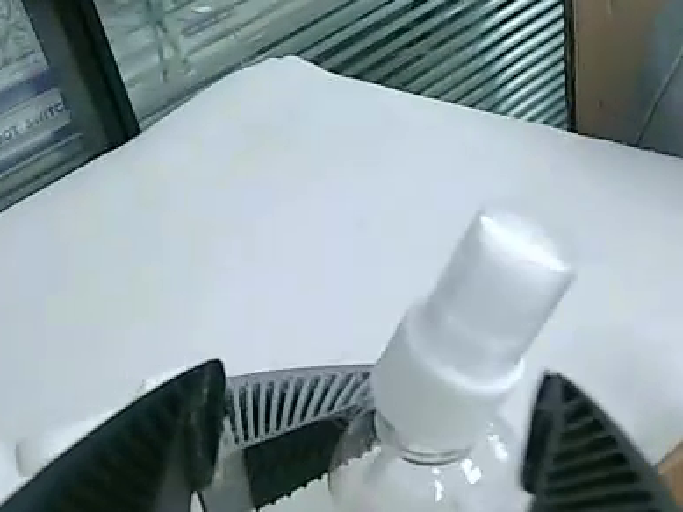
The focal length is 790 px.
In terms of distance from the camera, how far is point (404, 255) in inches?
20.07

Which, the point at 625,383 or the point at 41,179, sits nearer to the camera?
the point at 625,383

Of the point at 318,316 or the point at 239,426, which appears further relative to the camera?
the point at 318,316

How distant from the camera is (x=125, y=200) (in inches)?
24.39

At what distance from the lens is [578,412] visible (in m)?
0.119

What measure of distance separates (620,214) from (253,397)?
0.389 meters

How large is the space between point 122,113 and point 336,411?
694 mm

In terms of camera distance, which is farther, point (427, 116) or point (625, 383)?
point (427, 116)

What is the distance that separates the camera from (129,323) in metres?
0.500

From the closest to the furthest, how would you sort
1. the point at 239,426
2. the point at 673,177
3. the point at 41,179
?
the point at 239,426 → the point at 673,177 → the point at 41,179

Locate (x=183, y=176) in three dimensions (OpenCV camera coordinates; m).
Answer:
(-0.128, -0.065, 0.633)

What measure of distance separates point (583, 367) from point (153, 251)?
0.983 feet

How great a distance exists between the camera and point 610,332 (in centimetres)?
43.6

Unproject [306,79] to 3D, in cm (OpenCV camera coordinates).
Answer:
(-3.3, -16.3, 73.0)

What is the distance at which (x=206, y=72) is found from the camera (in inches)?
35.10

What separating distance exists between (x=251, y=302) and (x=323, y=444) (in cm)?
32.4

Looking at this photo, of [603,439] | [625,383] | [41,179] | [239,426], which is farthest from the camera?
[41,179]

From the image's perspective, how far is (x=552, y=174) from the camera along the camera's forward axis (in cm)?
55.4

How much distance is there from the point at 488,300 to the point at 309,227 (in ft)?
1.377

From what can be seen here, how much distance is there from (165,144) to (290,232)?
0.193 m

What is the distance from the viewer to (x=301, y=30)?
953 millimetres

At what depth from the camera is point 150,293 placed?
1.711ft

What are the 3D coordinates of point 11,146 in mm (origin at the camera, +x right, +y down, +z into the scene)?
(-328, -109, 769)
